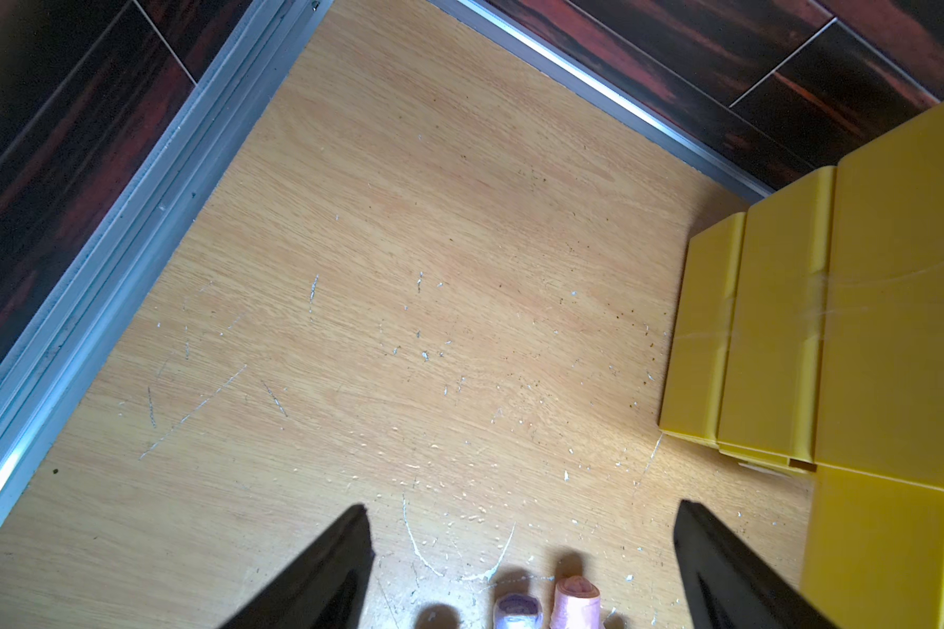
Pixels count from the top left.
How far is the pink roll in front of your fingers, counting only the gripper's forward direction?
Answer: 3.9 inches.
For the pink roll, give the up-or-down offset from the gripper's boresight in the wrist image.
Answer: Down 8.9 inches.
Which side would I find the pink roll on relative to my fingers, left or right?
Answer: Right.
